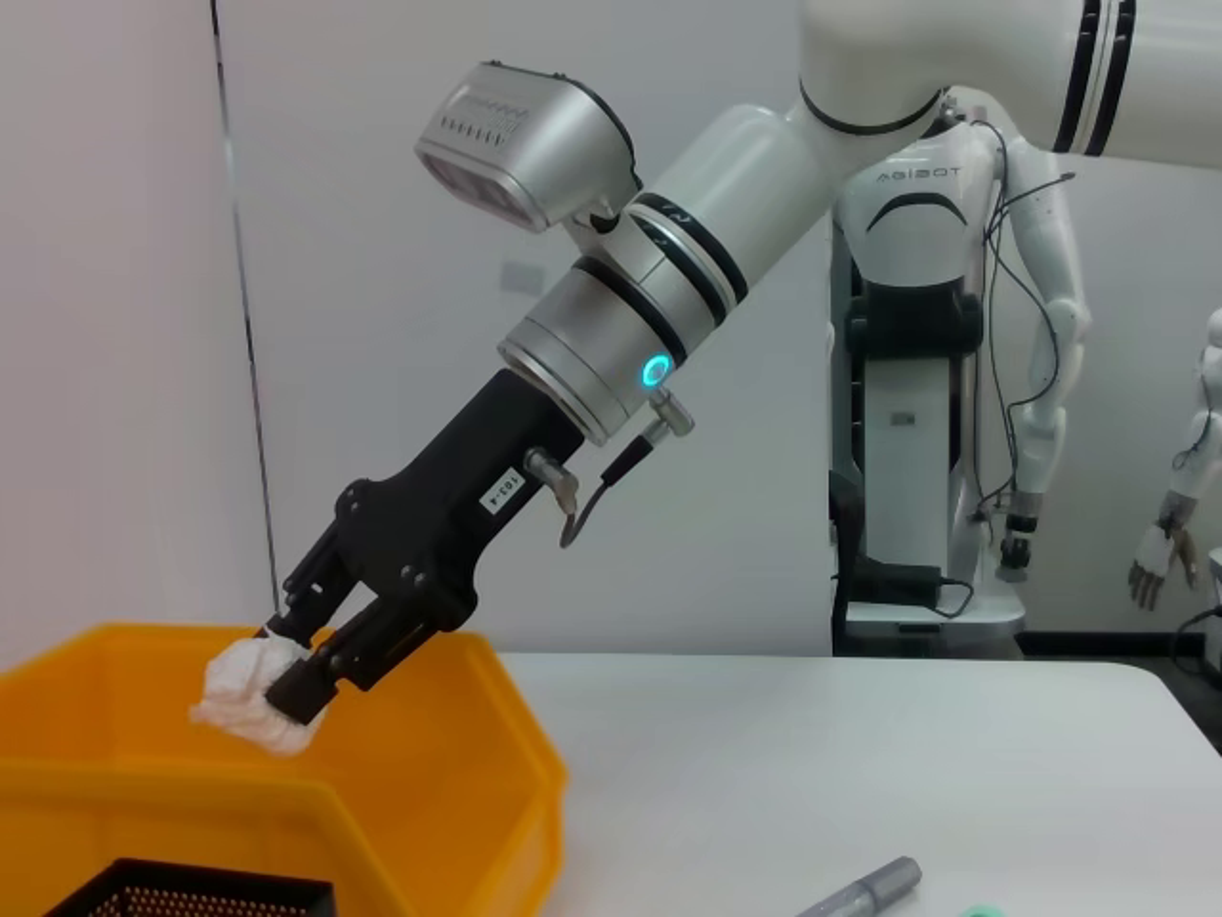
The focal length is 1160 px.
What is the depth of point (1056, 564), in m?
2.739
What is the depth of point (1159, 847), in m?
0.525
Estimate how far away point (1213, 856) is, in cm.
51.5
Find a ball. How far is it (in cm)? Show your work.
Location: (258, 684)
Edges: (244, 739), (285, 639)
Span in pixels = √((285 − 244)² + (739 − 639)²) = 108 px
Physical span ≈ 4.0 cm
Depth = focal length × physical span / span in pixels = 1160 × 4.0 / 108 = 43.0 cm
